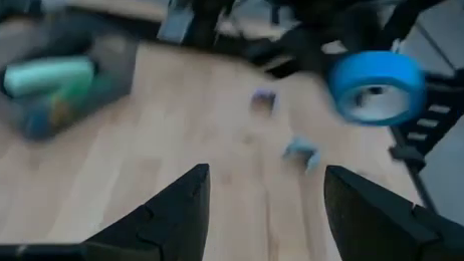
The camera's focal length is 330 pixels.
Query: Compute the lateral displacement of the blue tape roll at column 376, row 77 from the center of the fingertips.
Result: From here, 9.0 cm right.
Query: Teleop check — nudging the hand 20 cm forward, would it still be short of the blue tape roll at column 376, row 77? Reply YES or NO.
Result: NO
